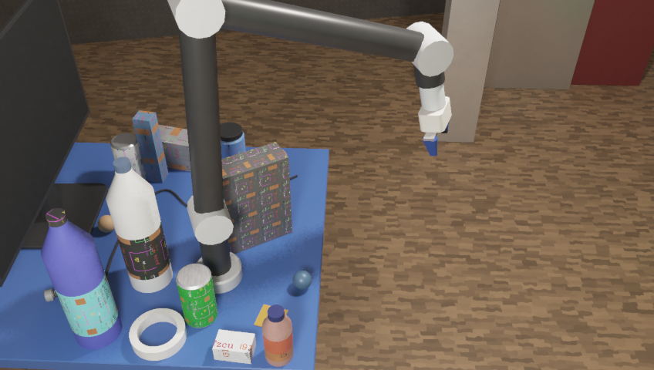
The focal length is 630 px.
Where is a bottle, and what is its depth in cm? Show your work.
Pixel: (278, 337)
Edges: (263, 336), (292, 334)
Apparent size = √((292 − 263)² + (336 − 334)²) = 29 px
True size ≈ 5.1 cm
Distance = focal length × true size / apparent size = 630 × 5.1 / 29 = 110.8 cm
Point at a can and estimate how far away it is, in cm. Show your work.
Pixel: (197, 295)
Edges: (180, 299), (213, 292)
Apparent size = √((213 − 180)² + (299 − 292)²) = 34 px
True size ≈ 6.2 cm
Distance = focal length × true size / apparent size = 630 × 6.2 / 34 = 114.9 cm
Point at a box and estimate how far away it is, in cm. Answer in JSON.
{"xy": [257, 196], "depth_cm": 132.9}
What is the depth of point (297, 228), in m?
1.459
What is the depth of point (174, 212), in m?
1.500
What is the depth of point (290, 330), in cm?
113.3
